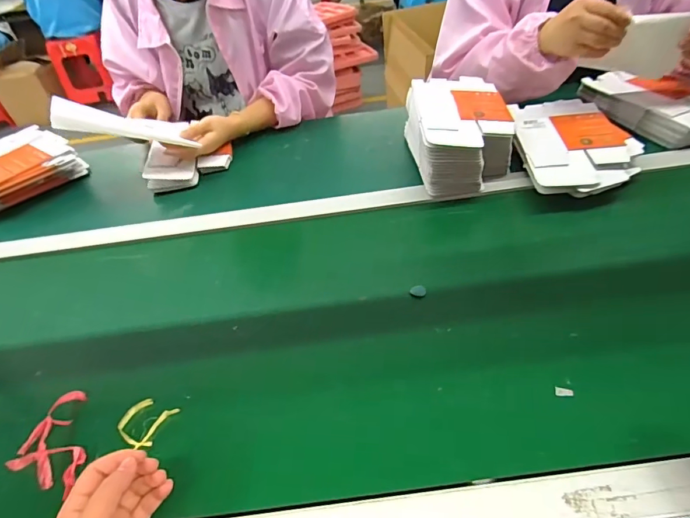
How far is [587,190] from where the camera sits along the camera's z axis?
1.941 feet

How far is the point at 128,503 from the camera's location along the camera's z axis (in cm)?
35.5

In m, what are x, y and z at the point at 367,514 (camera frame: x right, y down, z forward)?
(0.019, 0.210, 0.351)

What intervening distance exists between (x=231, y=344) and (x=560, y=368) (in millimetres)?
356

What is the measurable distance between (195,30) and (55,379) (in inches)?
28.79

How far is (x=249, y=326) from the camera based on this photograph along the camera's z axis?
51.6cm

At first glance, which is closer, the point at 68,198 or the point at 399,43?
the point at 68,198

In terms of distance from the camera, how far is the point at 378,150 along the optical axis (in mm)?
793

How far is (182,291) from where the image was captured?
594mm

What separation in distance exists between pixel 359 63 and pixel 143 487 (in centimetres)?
248.1

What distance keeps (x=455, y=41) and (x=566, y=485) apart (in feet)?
2.62

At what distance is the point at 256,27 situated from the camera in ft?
2.87

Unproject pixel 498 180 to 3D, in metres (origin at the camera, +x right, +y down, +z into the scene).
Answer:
(0.241, -0.123, 0.668)

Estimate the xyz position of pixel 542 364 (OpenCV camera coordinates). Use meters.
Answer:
(0.202, 0.107, 0.434)

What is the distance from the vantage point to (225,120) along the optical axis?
0.81 m

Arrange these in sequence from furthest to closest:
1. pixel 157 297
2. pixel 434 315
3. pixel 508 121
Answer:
pixel 508 121 > pixel 157 297 > pixel 434 315

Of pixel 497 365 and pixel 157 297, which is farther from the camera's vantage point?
pixel 157 297

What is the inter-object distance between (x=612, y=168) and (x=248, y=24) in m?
0.72

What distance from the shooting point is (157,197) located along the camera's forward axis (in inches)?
30.57

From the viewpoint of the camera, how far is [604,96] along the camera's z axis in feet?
2.55

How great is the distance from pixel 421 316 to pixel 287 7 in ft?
2.31

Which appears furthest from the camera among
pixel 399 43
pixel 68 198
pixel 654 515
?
pixel 399 43

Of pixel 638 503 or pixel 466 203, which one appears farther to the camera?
pixel 466 203
